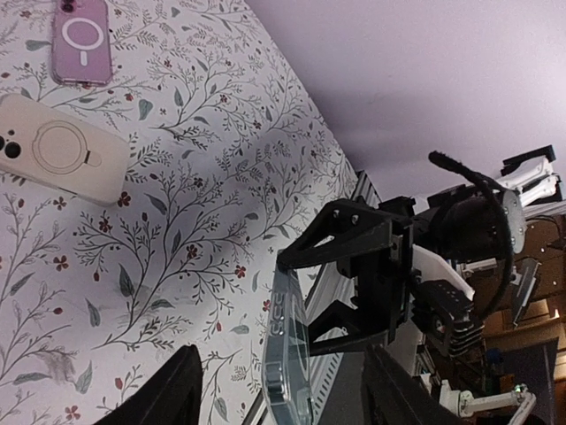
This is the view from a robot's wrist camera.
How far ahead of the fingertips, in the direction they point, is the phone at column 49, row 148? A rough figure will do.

approximately 0.16 metres

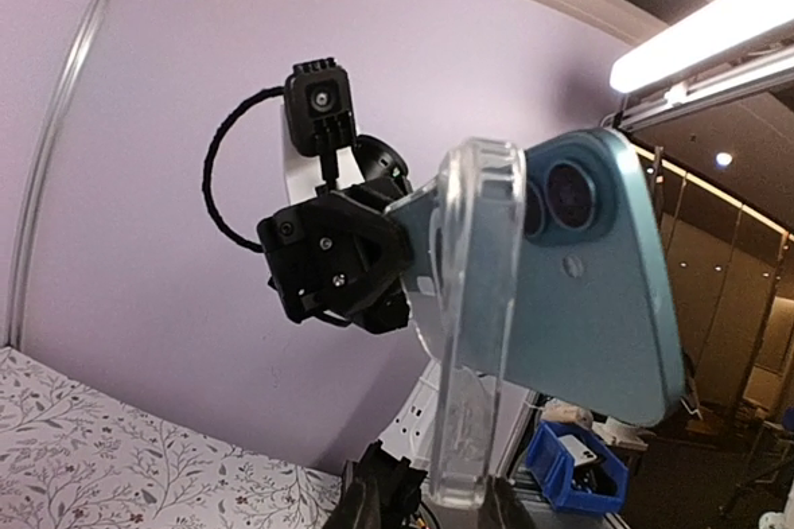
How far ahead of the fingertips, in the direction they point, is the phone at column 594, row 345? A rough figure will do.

approximately 0.02 metres

